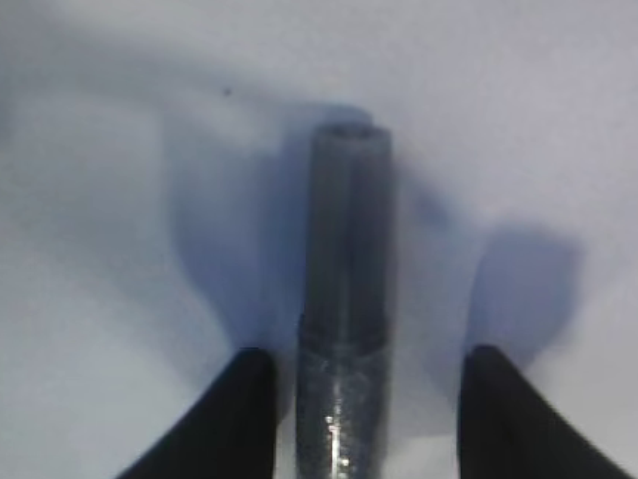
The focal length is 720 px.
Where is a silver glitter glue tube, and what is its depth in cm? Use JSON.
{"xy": [344, 325], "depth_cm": 10.7}
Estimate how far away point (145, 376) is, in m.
0.122
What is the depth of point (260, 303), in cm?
12.0
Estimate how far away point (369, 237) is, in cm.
10.6
